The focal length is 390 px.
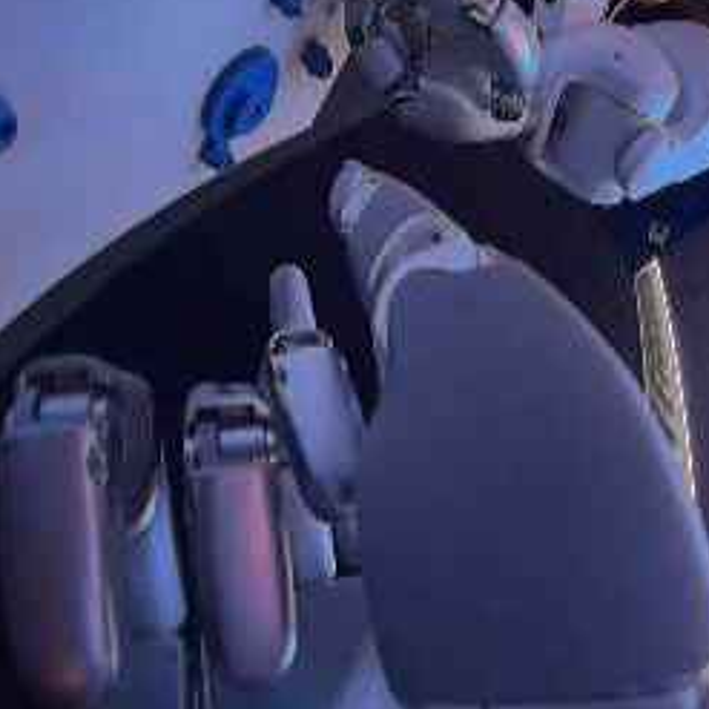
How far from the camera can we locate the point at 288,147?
0.407 m

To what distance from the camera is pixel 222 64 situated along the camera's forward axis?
207 mm

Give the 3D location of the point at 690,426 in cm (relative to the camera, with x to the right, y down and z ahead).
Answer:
(156.8, 28.3, 136.7)

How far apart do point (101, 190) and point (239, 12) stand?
11.3 centimetres

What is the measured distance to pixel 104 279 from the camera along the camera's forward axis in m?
0.267

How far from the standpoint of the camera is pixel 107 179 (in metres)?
0.192

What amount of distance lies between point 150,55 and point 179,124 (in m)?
0.065

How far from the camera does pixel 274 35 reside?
0.225 m

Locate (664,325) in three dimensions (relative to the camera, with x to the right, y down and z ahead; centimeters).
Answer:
(176.7, -12.9, 175.6)

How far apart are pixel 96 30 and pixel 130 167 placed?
0.097 m

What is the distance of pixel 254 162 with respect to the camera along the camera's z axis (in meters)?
0.359

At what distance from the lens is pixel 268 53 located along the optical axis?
0.736ft

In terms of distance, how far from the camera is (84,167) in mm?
168

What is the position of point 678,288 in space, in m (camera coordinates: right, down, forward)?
(1.932, -0.317, 1.780)

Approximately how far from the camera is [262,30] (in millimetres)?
211

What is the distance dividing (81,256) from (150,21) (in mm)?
135
